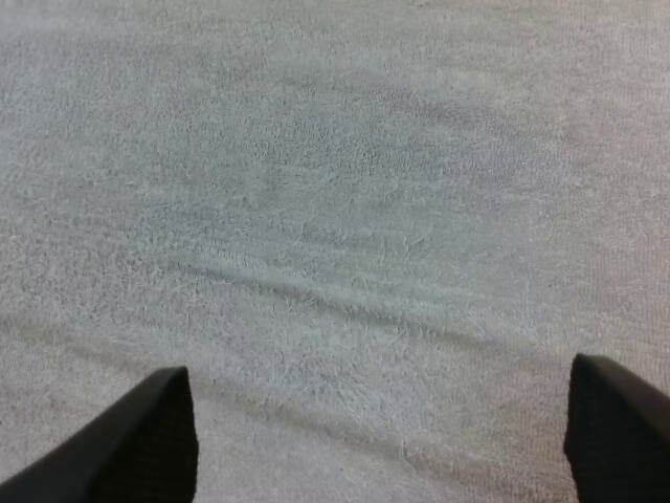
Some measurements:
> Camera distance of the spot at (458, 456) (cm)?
Approximately 35.6 centimetres.
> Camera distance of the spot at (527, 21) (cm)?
Approximately 42.9 centimetres.
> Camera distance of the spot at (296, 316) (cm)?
Approximately 40.2 centimetres.
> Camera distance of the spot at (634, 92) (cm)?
Approximately 39.7 centimetres.
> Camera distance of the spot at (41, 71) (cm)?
Approximately 51.7 centimetres.
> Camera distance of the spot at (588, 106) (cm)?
Approximately 40.1 centimetres.
